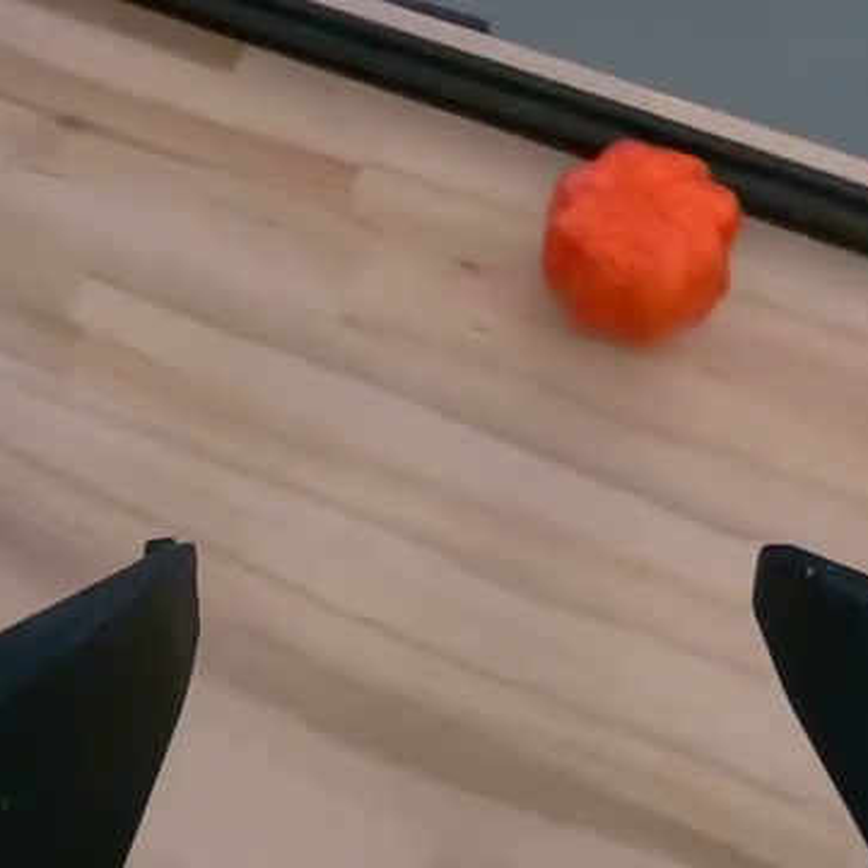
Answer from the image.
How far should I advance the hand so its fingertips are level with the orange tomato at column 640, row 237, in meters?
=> 0.199 m.
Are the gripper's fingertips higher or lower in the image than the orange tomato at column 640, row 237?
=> Lower.
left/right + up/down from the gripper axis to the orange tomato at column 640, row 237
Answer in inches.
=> Right by 2.8 in; up by 1.0 in.
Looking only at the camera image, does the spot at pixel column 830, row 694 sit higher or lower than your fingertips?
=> Lower.
